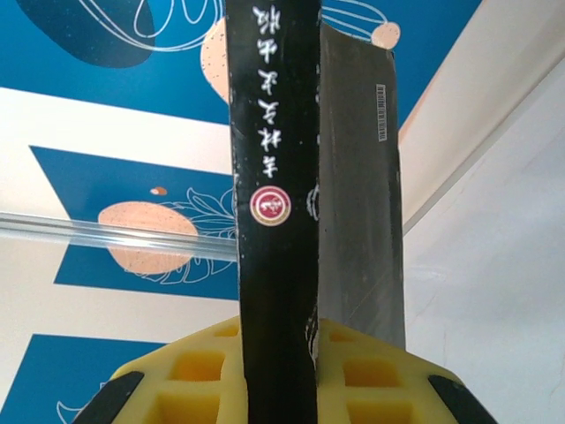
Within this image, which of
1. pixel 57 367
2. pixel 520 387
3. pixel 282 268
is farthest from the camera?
pixel 57 367

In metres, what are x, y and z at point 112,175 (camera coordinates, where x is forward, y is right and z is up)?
(0.668, -0.326, 0.071)

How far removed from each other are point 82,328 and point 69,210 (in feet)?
0.851

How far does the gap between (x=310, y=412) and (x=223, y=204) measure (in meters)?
0.689

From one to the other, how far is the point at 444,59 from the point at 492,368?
0.419 m

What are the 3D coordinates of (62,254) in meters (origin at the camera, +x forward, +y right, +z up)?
(0.793, -0.504, -0.099)

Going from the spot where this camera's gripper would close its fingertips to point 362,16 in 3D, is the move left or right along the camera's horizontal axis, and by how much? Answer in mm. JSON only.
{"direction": "right", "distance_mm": 96}

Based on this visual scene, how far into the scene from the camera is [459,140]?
568 millimetres

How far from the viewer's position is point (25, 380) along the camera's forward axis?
0.656 meters

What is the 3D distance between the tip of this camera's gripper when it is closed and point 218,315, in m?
0.743

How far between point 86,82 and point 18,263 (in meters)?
0.508

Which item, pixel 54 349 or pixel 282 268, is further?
pixel 54 349

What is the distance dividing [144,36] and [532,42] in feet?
1.594

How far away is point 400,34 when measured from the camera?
42.4 cm

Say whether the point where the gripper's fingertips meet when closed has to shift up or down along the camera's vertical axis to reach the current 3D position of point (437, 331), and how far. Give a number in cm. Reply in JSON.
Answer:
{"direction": "down", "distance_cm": 17.2}

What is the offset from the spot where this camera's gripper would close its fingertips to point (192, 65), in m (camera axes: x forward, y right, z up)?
(0.373, -0.120, 0.231)

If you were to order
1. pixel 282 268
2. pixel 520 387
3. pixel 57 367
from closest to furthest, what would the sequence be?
pixel 282 268
pixel 520 387
pixel 57 367

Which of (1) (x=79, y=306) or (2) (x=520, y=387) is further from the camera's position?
(1) (x=79, y=306)

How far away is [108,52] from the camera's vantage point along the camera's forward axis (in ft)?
1.484

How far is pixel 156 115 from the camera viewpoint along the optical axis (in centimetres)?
54.1

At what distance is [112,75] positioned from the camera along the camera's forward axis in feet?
1.580

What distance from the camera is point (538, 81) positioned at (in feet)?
1.516

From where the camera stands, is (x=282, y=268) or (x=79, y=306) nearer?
(x=282, y=268)

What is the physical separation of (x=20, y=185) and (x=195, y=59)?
0.504 metres

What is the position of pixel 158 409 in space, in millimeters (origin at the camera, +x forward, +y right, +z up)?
(59, -21, -34)

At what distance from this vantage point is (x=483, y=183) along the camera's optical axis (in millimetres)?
534

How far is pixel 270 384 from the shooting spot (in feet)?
0.208
